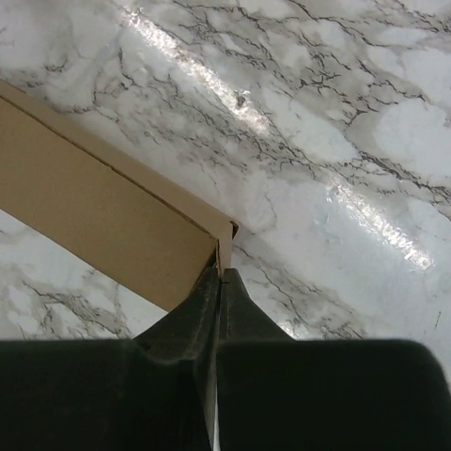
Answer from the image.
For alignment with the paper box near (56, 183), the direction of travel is left.
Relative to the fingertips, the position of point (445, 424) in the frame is lower.
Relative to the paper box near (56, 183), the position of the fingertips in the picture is lower.
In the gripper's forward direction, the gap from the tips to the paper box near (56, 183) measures 4.8 centimetres.
